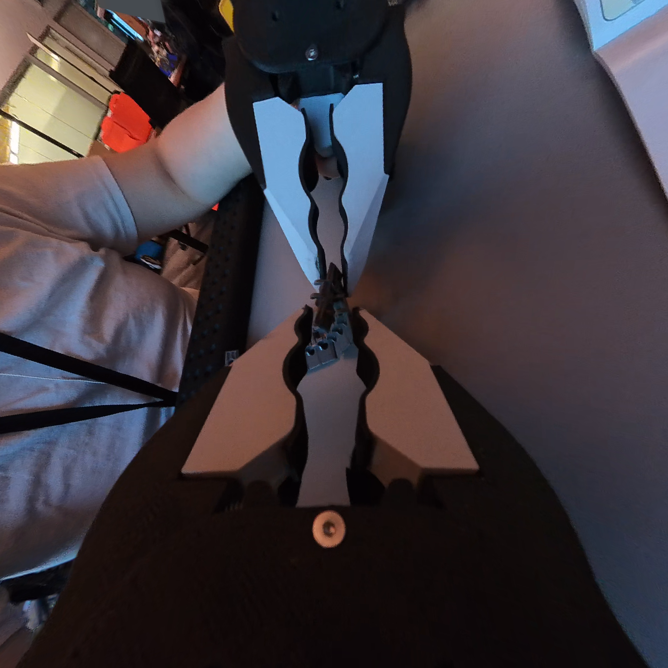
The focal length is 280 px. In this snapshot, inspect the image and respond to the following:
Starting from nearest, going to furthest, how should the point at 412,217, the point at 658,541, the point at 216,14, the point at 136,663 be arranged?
the point at 136,663, the point at 658,541, the point at 412,217, the point at 216,14

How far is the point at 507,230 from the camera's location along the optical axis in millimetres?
131

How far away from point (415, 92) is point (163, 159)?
302 millimetres

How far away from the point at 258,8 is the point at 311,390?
0.20 metres

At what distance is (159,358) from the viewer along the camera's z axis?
0.33 metres

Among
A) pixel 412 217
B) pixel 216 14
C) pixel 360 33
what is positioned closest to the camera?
pixel 360 33

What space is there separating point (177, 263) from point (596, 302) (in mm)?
3683

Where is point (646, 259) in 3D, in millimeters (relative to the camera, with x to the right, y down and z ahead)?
(107, -26, 96)

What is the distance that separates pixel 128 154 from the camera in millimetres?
343

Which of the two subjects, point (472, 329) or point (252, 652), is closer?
point (252, 652)

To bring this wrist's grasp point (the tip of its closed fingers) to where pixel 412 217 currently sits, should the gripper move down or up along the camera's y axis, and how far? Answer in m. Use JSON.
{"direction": "up", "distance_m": 0.058}

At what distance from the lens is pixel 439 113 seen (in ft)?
0.60

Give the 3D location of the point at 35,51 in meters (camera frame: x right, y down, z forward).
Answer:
(-4.401, -4.165, 4.129)

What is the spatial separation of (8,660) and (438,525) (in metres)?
0.88

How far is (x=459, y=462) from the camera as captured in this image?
6.5 cm

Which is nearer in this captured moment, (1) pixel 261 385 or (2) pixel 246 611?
(2) pixel 246 611

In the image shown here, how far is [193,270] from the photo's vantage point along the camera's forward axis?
274.6 centimetres

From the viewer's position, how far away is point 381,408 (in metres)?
0.08

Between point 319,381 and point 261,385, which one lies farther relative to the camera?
point 319,381

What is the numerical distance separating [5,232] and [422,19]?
1.376 ft

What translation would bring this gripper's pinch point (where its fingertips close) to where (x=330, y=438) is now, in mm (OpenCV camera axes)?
(0, 76, 15)

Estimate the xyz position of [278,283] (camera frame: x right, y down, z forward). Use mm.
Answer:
(-51, -47, 261)

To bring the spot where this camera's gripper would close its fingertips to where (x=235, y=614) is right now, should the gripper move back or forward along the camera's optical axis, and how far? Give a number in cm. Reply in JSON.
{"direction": "back", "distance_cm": 11.2}

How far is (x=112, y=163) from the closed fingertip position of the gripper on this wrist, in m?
0.38

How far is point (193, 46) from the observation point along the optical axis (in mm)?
2265

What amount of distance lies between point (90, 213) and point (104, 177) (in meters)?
0.05

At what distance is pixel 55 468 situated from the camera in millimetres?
259
